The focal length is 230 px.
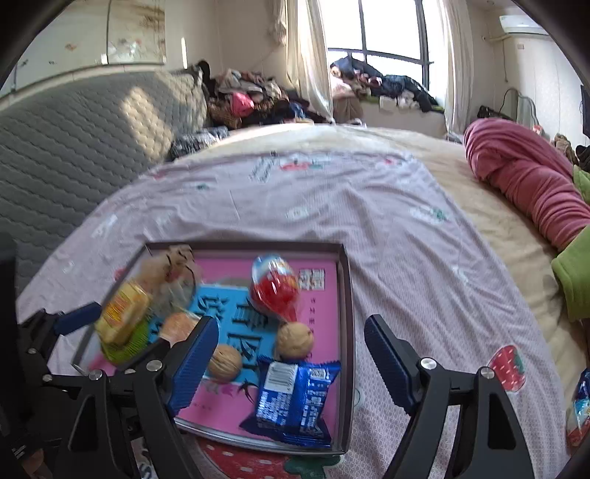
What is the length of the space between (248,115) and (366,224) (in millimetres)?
1485

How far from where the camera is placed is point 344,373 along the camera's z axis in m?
0.175

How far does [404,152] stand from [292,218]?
66.5 centimetres

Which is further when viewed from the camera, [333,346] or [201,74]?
[201,74]

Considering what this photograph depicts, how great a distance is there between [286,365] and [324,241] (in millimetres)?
159

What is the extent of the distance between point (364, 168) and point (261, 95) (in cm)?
140.2

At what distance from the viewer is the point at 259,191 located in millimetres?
437

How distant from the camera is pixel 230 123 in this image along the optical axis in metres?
1.335

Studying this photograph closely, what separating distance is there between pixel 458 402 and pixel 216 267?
29.4cm

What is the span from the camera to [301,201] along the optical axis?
15.64 inches

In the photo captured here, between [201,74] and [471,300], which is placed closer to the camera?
[471,300]

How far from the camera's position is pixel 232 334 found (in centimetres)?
21.8

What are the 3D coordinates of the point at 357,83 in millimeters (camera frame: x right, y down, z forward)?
(706, -1923, 1869)

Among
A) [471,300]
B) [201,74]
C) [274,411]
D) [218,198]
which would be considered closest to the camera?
[274,411]

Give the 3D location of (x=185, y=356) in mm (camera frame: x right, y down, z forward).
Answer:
(-42, 39, 76)

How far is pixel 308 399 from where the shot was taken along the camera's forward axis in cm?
14.2

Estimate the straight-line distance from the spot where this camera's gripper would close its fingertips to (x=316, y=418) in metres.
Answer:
0.081

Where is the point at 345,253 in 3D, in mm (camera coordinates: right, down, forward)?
(60, -5, 254)

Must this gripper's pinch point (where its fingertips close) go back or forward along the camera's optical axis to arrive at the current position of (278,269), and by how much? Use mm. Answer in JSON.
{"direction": "forward", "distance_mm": 84}

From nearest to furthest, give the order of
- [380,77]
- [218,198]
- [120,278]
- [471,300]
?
[471,300] < [120,278] < [218,198] < [380,77]

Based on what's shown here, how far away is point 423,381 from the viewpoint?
0.211ft

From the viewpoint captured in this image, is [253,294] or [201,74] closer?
[253,294]

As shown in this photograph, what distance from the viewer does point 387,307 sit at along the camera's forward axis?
0.226 m

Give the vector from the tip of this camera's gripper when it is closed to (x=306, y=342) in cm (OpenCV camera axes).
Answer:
(1.1, 3.5, 5.4)

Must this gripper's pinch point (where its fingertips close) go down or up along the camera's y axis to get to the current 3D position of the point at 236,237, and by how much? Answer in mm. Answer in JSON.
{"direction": "up", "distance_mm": 66}

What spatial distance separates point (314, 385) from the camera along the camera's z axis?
0.493 ft

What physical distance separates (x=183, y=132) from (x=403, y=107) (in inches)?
88.30
